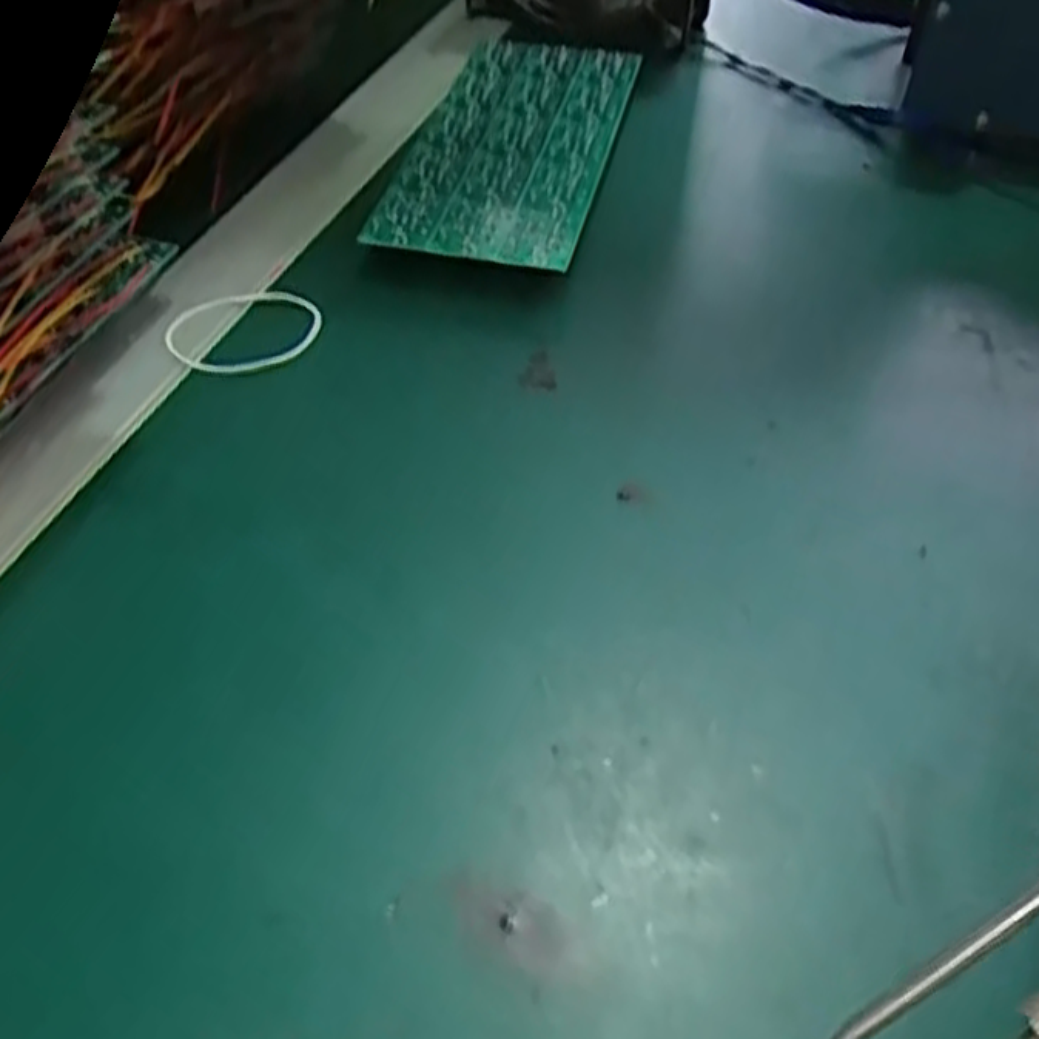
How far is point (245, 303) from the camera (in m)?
0.356
